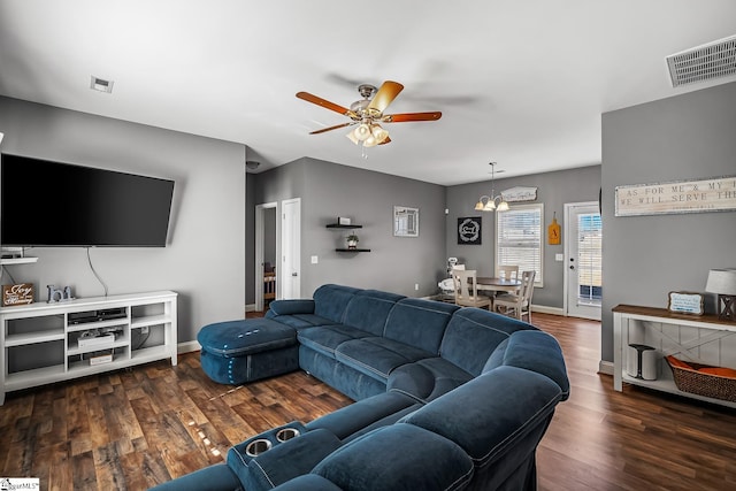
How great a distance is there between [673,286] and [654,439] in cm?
157

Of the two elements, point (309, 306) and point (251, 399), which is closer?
point (251, 399)

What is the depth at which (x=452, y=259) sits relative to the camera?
778 centimetres

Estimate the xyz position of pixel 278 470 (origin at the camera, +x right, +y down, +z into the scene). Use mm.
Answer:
(-329, 833, 1249)

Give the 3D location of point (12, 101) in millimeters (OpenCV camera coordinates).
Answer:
(-3367, -1360, 3199)

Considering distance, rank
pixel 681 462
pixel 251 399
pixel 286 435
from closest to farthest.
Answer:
1. pixel 286 435
2. pixel 681 462
3. pixel 251 399

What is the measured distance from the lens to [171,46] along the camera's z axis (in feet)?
7.82

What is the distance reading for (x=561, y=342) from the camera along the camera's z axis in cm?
468

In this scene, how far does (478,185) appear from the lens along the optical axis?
7.57 meters

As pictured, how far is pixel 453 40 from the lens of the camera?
7.56 feet

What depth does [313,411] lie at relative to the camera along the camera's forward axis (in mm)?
2729

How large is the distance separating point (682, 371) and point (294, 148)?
4.90 metres

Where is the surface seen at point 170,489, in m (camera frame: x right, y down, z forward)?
(-0.71, 0.88, 1.22)

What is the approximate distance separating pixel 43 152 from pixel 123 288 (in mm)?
1533

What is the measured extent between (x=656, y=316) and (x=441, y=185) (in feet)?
18.2

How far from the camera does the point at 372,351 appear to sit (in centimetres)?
271

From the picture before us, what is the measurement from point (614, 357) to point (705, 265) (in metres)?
1.13

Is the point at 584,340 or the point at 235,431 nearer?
the point at 235,431

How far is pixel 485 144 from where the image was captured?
4.70 metres

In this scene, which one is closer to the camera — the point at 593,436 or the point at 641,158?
the point at 593,436

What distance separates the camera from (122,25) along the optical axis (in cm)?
216

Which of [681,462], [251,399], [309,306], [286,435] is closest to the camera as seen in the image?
[286,435]

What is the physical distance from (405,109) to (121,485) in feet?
11.9
